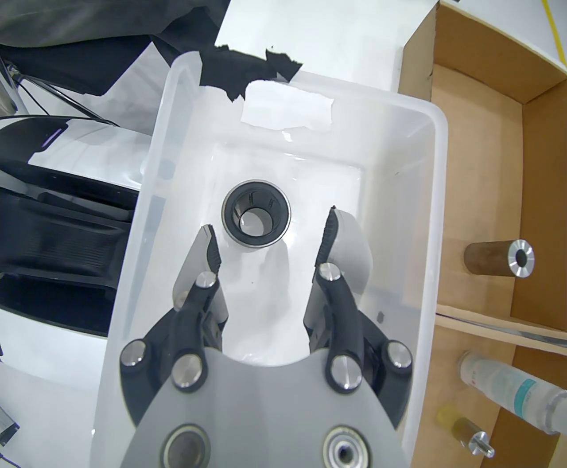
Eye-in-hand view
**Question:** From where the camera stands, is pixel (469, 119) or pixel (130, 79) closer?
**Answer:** pixel (469, 119)

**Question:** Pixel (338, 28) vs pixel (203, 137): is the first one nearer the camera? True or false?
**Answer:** False

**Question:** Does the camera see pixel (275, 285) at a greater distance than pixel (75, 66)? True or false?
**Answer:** False

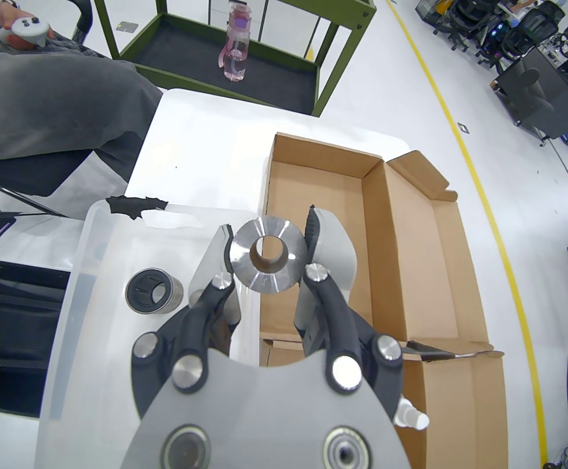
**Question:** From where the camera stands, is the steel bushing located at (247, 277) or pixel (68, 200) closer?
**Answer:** steel bushing located at (247, 277)

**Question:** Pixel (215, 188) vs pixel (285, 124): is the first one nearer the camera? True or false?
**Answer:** True

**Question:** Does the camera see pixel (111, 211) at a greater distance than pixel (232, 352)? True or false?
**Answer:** False

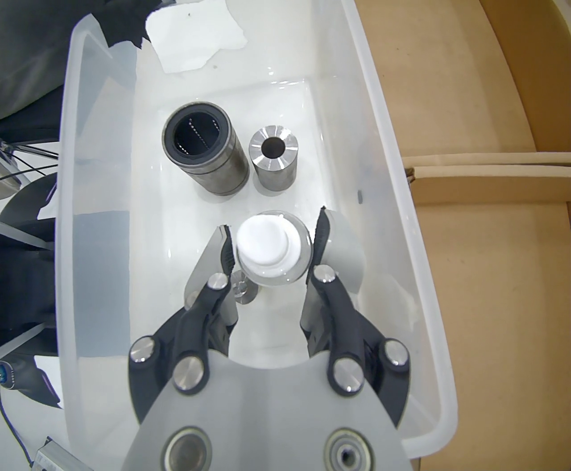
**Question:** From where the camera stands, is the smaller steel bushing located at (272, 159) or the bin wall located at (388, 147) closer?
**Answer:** bin wall

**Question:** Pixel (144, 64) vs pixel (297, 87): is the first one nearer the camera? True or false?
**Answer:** True

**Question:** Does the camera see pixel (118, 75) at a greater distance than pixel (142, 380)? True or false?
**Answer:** True

